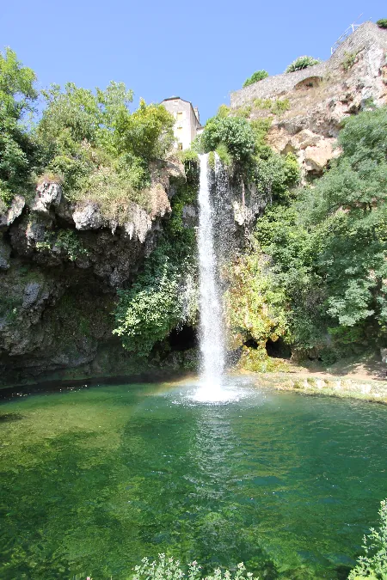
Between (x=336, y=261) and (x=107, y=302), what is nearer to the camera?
(x=336, y=261)

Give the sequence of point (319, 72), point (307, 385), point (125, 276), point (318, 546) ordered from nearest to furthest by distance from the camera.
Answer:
1. point (318, 546)
2. point (307, 385)
3. point (125, 276)
4. point (319, 72)

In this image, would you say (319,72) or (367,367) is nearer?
(367,367)

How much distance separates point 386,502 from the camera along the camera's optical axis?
5.51 metres

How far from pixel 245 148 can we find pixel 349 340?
1334 centimetres

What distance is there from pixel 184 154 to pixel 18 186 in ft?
31.8

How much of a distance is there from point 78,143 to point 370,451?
18122 millimetres

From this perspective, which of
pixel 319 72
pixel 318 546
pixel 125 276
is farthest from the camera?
pixel 319 72

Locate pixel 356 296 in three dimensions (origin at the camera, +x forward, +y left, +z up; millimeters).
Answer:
(16125, -7215, -305)

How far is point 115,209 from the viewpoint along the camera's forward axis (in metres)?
16.9

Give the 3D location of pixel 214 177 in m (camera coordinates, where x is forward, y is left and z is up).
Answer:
(22.53, -1.30, 6.97)

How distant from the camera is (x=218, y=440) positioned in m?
9.78

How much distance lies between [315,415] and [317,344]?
7544 mm

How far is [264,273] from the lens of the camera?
22.3 m

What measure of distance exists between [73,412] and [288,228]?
16500 millimetres

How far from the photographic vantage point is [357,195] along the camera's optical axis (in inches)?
643

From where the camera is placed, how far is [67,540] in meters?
5.62

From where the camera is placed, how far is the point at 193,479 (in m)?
7.67

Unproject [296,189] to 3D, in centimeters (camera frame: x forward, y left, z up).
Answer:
(2528, -713, 698)

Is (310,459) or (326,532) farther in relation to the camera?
(310,459)

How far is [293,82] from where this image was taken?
29.2 m

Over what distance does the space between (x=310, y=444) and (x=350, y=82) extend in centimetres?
2526

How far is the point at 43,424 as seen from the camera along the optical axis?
38.1 ft
